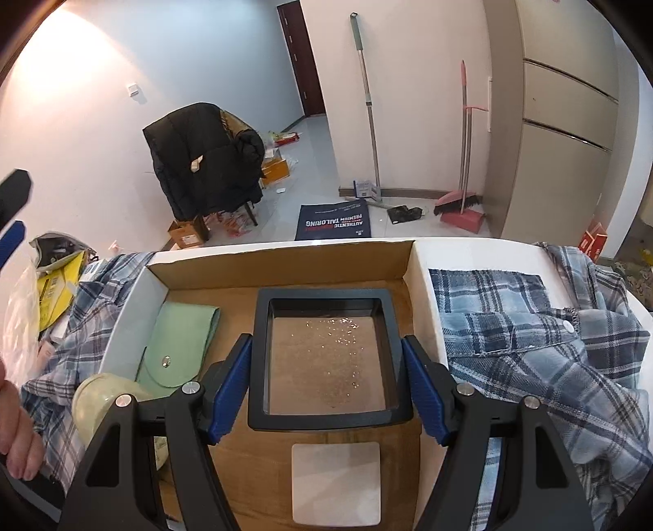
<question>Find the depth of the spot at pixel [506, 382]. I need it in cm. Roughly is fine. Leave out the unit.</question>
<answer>11</answer>
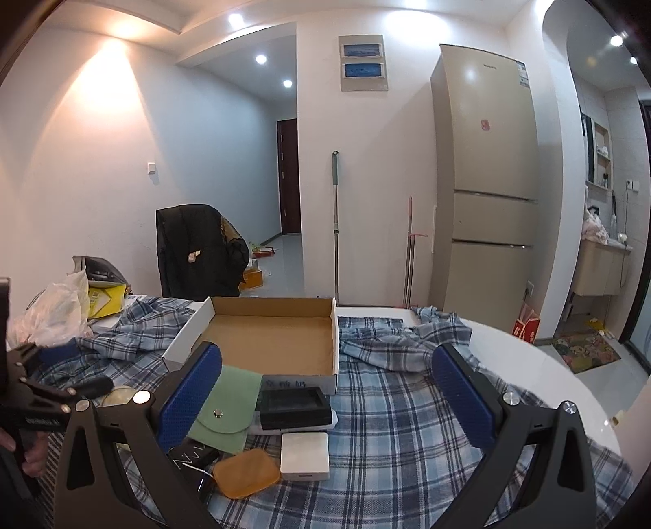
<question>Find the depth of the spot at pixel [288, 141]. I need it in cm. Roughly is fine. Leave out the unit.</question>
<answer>403</answer>
